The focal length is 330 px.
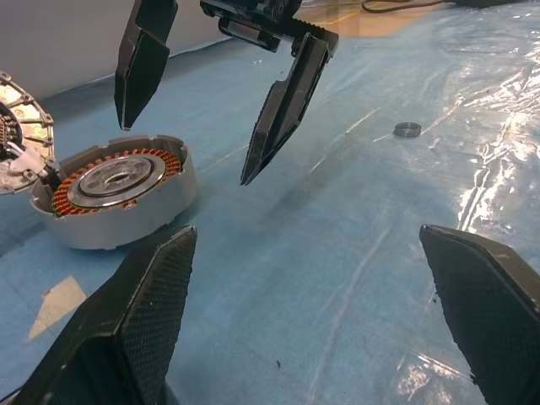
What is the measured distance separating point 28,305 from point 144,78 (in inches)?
5.36

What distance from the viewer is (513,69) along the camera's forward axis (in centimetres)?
35.3

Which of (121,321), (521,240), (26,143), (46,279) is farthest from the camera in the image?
(26,143)

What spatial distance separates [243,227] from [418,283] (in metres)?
0.10

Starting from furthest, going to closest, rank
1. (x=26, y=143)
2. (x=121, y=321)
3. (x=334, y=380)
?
(x=26, y=143) → (x=334, y=380) → (x=121, y=321)

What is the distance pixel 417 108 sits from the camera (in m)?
0.30

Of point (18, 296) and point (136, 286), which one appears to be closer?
point (136, 286)

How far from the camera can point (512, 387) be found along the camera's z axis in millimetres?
65

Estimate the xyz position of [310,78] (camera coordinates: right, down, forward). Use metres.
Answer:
(0.019, -0.060, 0.155)

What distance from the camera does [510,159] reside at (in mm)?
218

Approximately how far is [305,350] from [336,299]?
0.089 feet

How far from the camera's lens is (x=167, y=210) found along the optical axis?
0.19m

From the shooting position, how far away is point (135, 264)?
7.4 cm

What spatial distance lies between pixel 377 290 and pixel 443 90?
0.886 ft

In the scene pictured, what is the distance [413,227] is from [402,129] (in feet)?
0.39

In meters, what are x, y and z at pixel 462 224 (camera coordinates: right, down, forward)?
(0.102, 0.010, 0.174)

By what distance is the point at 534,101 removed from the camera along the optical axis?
28.6cm

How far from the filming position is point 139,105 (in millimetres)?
190

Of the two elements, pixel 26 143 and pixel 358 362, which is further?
pixel 26 143

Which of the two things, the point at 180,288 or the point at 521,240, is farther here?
the point at 521,240

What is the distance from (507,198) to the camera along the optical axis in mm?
187

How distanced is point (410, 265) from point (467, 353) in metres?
0.08

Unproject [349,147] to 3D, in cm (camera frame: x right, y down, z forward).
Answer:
(6.1, -4.5, 25.7)
